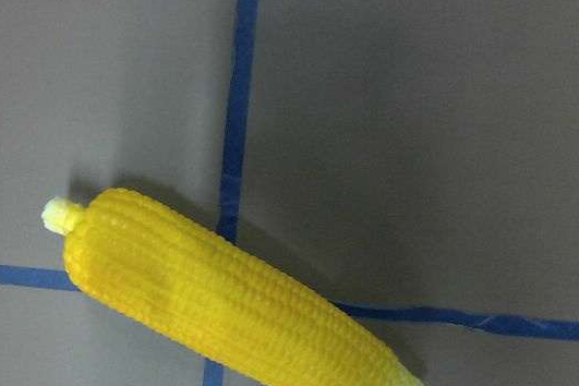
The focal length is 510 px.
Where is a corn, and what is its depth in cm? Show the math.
Pixel: (231, 304)
Opposite edges: (212, 359), (263, 262)
Apparent span = √((263 - 212)² + (359 - 262)²) = 110 px
Actual span ≈ 5.1 cm
Depth = focal length · actual span / apparent span = 510 · 5.1 / 110 = 23.6 cm
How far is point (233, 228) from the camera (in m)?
0.27
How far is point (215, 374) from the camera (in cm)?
28.5
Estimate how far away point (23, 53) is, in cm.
25.7
